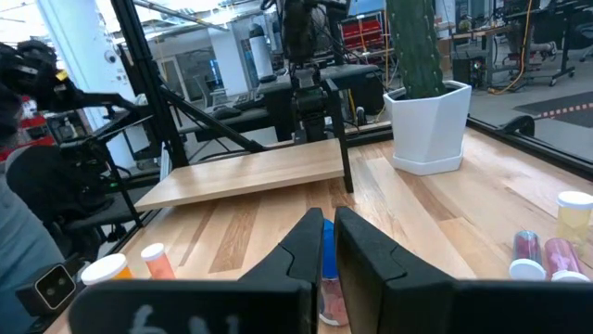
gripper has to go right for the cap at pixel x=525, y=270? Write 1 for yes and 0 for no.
1
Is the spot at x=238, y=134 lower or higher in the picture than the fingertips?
Higher
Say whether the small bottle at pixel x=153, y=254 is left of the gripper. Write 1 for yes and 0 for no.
1
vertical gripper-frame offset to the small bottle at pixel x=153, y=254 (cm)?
Down by 17.5 cm
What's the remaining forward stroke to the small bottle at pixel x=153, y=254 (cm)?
21.4 cm
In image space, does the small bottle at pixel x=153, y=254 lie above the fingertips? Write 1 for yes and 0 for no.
0
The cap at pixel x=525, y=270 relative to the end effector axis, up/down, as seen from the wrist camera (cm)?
Down by 13.2 cm
